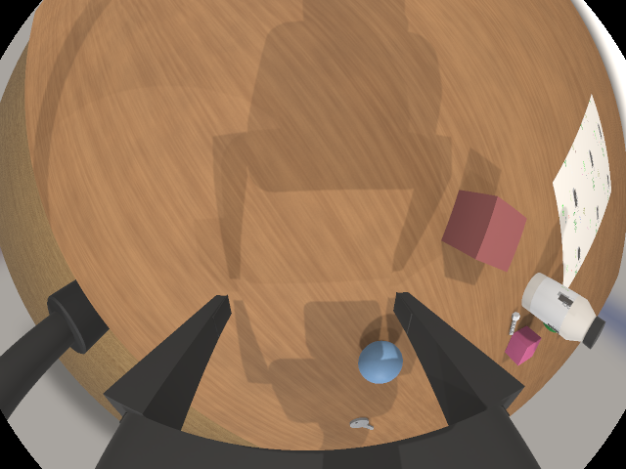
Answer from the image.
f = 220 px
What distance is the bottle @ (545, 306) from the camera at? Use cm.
It's roughly 13.1 cm from the lens.
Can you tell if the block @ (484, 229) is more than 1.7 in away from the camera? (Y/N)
Y
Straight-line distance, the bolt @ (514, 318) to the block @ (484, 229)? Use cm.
They're about 17.3 cm apart.
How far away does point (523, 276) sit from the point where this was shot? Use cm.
I'd estimate 15.9 cm.
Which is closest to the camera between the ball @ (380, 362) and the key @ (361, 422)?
The ball is closer.
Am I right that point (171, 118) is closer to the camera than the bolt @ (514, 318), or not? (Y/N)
Y
